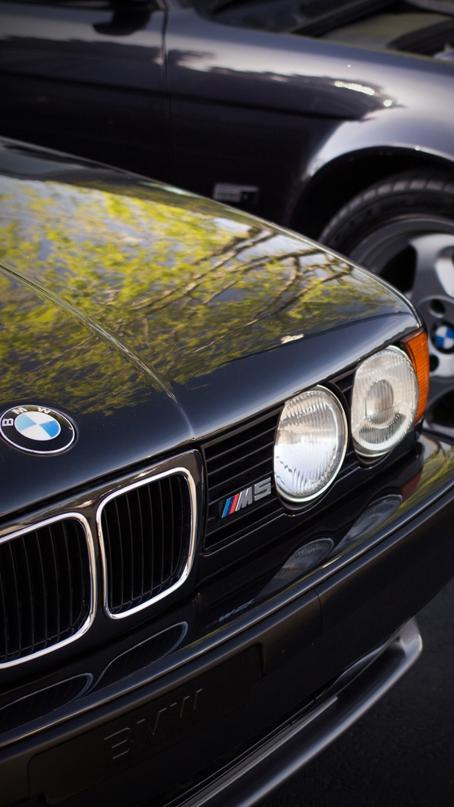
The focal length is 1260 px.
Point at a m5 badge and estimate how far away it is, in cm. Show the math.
Position in the image: (245, 497)
Endpoints: (220, 512), (271, 483)
Size in pixels = √((271 − 220)² + (512 − 483)²) = 59 px
Actual size ≈ 6.9 cm
Distance = focal length × actual size / size in pixels = 1260 × 6.9 / 59 = 147.4 cm
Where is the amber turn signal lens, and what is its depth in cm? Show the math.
Position in the image: (419, 367)
Endpoints: (417, 331), (420, 419)
Size in pixels = √((420 − 417)² + (419 − 331)²) = 88 px
Actual size ≈ 11.7 cm
Distance = focal length × actual size / size in pixels = 1260 × 11.7 / 88 = 167.5 cm
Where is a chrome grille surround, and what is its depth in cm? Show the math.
Position in the image: (191, 538)
Endpoints: (122, 617), (174, 467)
Size in pixels = √((174 − 122)² + (617 − 467)²) = 159 px
Actual size ≈ 17.4 cm
Distance = focal length × actual size / size in pixels = 1260 × 17.4 / 159 = 137.9 cm
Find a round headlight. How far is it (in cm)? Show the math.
Position in the image: (309, 445)
Endpoints: (296, 502), (322, 386)
Size in pixels = √((322 − 296)² + (502 − 386)²) = 119 px
Actual size ≈ 14.3 cm
Distance = focal length × actual size / size in pixels = 1260 × 14.3 / 119 = 151.4 cm
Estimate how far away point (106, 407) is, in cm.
135.7
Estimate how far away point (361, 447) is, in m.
1.595
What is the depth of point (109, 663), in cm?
132.6
